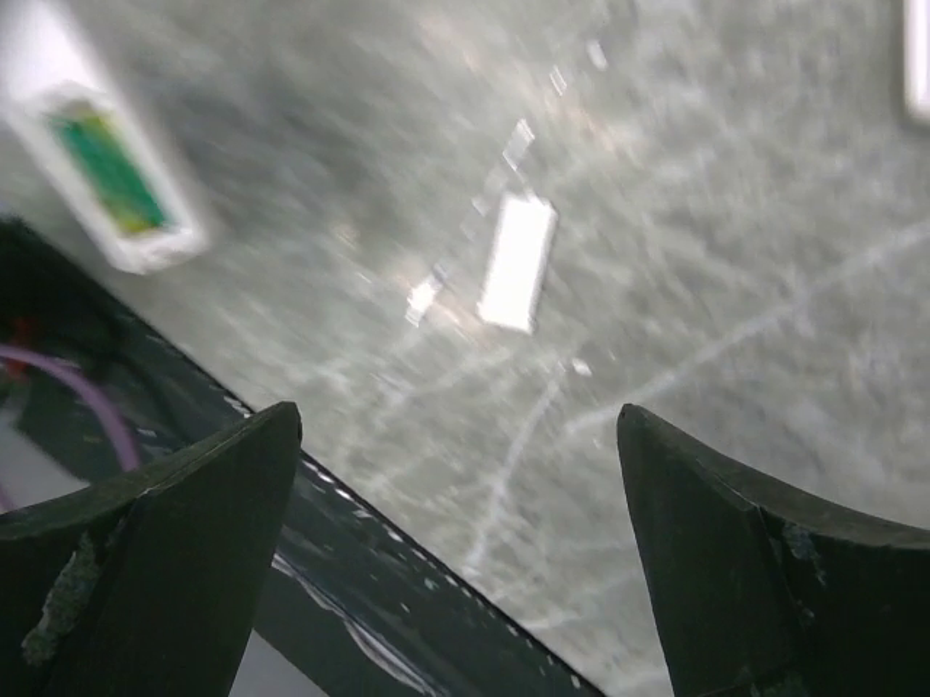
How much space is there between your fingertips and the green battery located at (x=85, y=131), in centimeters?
16.1

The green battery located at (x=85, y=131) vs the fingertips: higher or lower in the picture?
higher

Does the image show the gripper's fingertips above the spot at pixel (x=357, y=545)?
yes

